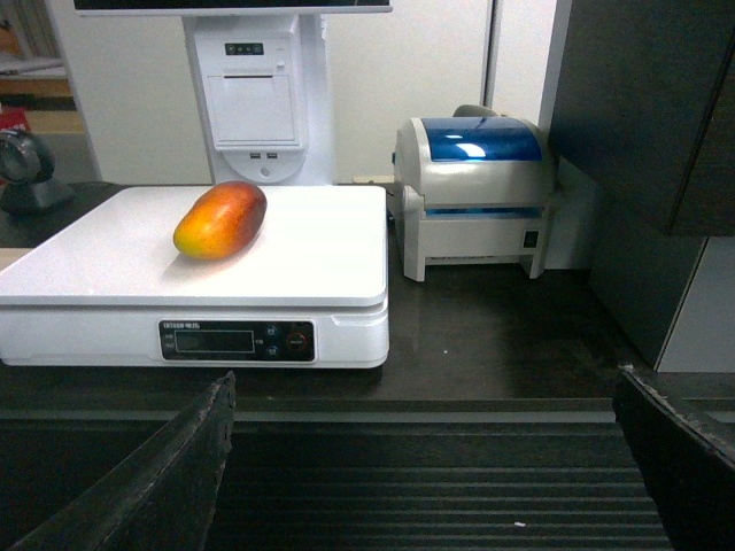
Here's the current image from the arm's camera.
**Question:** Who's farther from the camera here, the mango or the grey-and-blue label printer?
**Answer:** the grey-and-blue label printer

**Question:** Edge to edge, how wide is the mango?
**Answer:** 6 cm

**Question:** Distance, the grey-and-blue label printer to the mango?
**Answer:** 27 cm

